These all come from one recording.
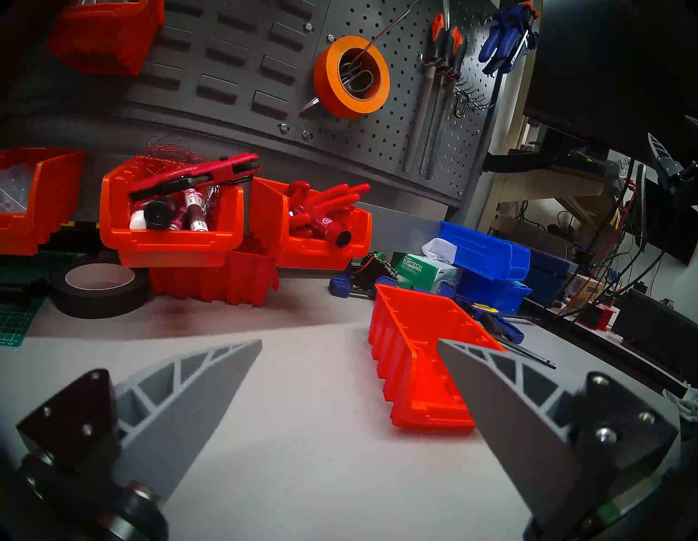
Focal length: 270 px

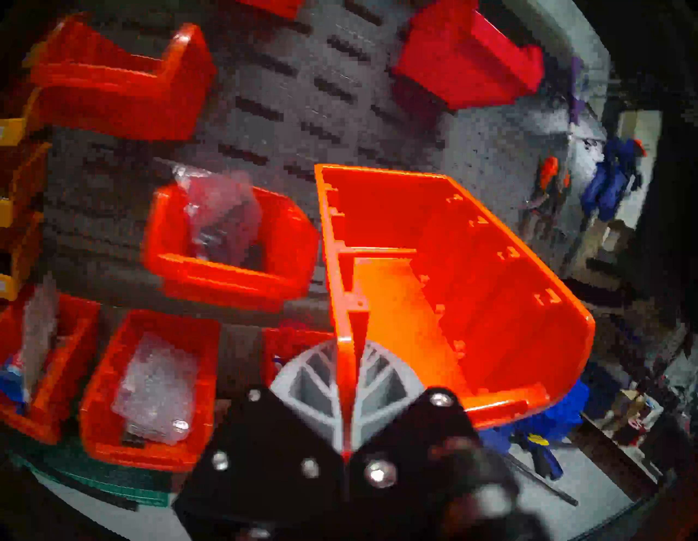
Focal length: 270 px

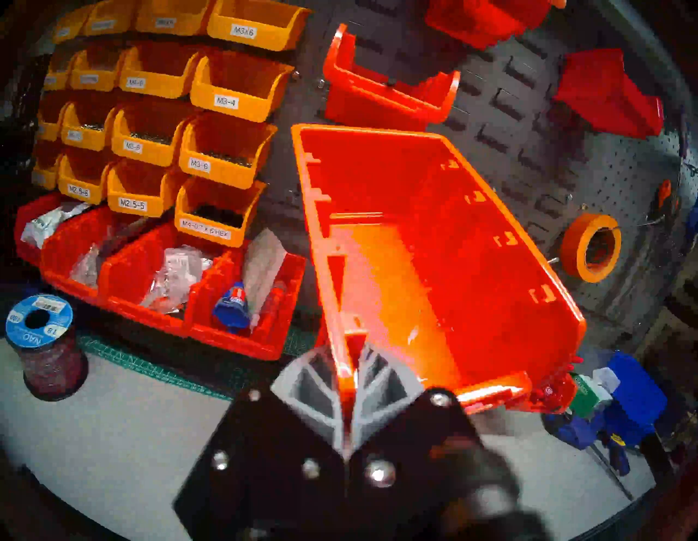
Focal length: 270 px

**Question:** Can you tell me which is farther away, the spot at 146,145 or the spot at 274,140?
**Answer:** spot at 274,140

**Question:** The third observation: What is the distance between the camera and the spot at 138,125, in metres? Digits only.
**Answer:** 0.293

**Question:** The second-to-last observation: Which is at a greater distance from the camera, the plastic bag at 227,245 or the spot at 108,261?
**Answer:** spot at 108,261

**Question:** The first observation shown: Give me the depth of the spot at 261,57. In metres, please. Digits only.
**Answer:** 0.314

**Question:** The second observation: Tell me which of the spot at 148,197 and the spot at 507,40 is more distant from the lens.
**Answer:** spot at 148,197

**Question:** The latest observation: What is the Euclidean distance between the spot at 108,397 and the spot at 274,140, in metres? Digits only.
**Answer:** 0.389

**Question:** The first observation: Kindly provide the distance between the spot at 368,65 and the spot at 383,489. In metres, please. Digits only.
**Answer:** 0.499

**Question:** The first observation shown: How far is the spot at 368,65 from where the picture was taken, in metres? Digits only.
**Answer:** 0.365

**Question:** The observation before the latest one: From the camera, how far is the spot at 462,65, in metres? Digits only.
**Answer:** 0.225

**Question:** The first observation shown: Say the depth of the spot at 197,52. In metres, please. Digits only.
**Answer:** 0.271

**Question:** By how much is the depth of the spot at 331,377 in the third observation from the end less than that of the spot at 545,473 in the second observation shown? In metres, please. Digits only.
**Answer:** 0.148

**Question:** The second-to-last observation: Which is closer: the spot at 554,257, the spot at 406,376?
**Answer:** spot at 406,376

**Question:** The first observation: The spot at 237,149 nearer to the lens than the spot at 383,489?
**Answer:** No.

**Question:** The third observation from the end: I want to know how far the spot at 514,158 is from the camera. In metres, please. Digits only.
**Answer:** 0.568

